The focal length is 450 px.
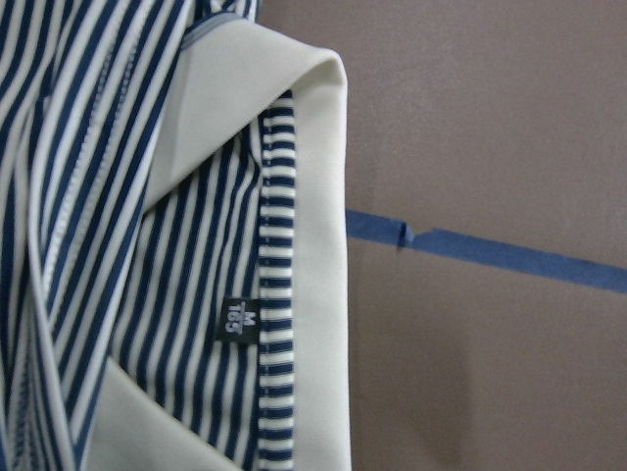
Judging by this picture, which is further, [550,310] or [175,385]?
[550,310]

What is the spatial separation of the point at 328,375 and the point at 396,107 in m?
0.101

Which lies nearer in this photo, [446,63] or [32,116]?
[32,116]

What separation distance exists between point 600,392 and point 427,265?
0.084m

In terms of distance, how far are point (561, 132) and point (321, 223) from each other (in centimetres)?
11.0

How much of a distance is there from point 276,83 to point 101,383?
0.357 feet

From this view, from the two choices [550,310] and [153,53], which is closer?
[153,53]

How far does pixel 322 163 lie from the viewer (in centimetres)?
15.4

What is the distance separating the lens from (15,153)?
0.138 meters

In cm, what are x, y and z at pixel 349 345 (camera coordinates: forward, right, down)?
(15.9, 1.2, 3.9)

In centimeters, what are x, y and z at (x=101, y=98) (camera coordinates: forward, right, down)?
(14.0, -6.6, -4.2)

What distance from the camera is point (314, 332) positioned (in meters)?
0.150

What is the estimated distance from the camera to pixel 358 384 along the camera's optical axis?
0.518ft

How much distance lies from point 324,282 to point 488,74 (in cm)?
10.9

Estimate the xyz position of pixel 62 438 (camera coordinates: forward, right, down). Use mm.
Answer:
(125, -70, 56)

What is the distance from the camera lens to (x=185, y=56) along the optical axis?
0.152 m

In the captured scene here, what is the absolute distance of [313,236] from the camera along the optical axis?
154 mm

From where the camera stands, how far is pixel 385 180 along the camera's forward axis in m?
0.168

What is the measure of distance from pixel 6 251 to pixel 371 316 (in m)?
0.117

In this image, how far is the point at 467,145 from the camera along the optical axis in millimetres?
177

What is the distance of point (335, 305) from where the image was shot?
15.3 cm
